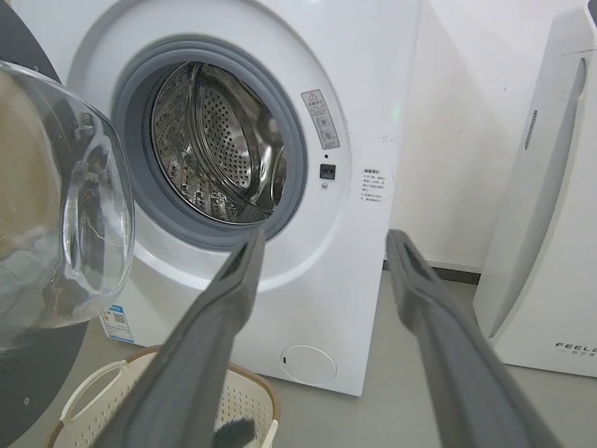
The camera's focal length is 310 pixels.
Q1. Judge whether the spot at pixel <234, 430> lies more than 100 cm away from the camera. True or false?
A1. false

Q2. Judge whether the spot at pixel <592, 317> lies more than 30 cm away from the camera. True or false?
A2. true

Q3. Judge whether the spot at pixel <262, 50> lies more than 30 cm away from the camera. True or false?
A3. true

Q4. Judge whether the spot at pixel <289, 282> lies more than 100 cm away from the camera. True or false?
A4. false

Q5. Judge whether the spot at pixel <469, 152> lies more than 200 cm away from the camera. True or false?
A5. false

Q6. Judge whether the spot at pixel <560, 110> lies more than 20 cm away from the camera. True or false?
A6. true

